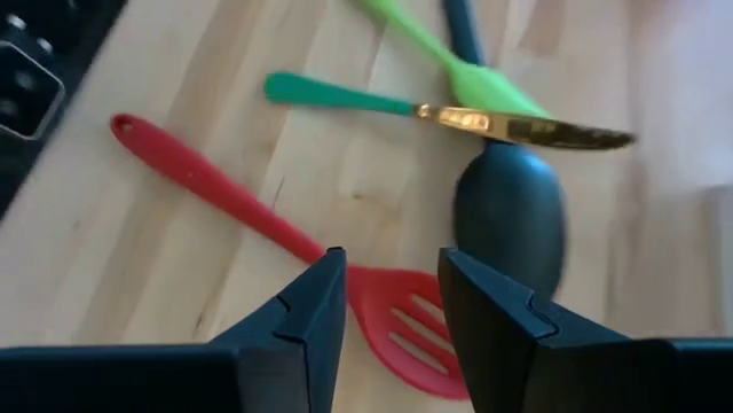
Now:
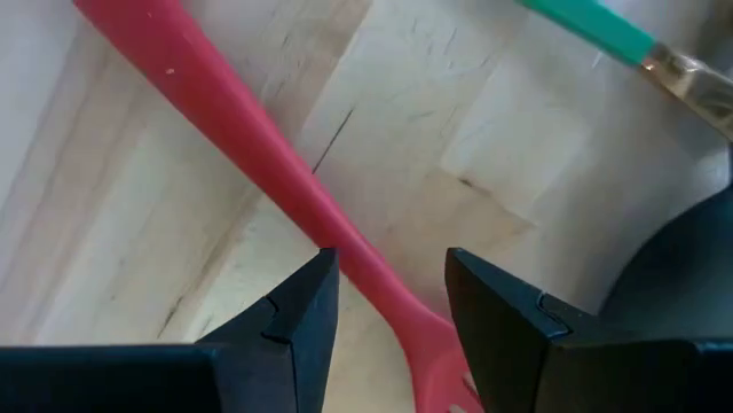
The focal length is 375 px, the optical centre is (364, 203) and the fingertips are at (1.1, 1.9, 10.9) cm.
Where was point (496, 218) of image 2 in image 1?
[380, 212]
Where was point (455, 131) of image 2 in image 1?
[340, 172]
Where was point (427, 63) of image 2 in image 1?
[317, 146]
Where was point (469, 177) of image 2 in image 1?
[357, 193]
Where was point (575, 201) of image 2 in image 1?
[422, 191]
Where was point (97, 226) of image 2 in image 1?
[152, 276]
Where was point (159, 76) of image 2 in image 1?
[183, 179]
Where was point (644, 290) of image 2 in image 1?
[471, 220]
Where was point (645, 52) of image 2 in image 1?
[411, 109]
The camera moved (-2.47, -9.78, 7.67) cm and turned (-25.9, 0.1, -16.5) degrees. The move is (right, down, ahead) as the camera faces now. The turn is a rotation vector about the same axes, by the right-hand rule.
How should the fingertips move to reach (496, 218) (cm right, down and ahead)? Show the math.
Same point in image 1: (380, 212)
Lens distortion: small
Corrected for the turn = (380, 212) rotated by (25.9, -0.1, 16.5) degrees = (404, 39)
Parallax in y = 39 - 218 = -179 px
Pixels from centre = 39 - 203 = -164 px
Depth = (focal length * move down - pixels from centre * move ahead) / parallax = (375 * (-9.78) - (-164) * 7.67) / (-179) = (-3667.5 - (-1257.88)) / (-179) = -2409.62 / (-179) = 13.5 cm
Right of the camera = (x - centre x) * depth / focal length = (496 - 364) * 13.5 / 375 = 4.8 cm
Down from the camera = (y - centre y) * depth / focal length = (218 - 203) * 13.5 / 375 = 0.5 cm
Offset = (right, down, depth) - fingertips = (4.8, 0.5, 13.5) - (1.1, 1.9, 10.9) = (3.7, -1.4, 2.6) cm
Is that point where the fingertips would close? no
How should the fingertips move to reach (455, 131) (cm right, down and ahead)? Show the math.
Same point in image 1: (340, 172)
Lens distortion: small
Corrected for the turn = (340, 172) rotated by (25.9, -0.1, 16.5) degrees = (374, -23)
Parallax in y = -23 - 131 = -154 px
Pixels from centre = -23 - 203 = -226 px
Depth = (focal length * move down - pixels from centre * move ahead) / parallax = (375 * (-9.78) - (-226) * 7.67) / (-154) = (-3667.5 - (-1733.42)) / (-154) = -1934.08 / (-154) = 12.6 cm
Right of the camera = (x - centre x) * depth / focal length = (455 - 364) * 12.6 / 375 = 3.1 cm
Down from the camera = (y - centre y) * depth / focal length = (131 - 203) * 12.6 / 375 = -2.4 cm
Offset = (right, down, depth) - fingertips = (3.1, -2.4, 12.6) - (1.1, 1.9, 10.9) = (2.0, -4.3, 1.7) cm
Is that point where the fingertips would close? no
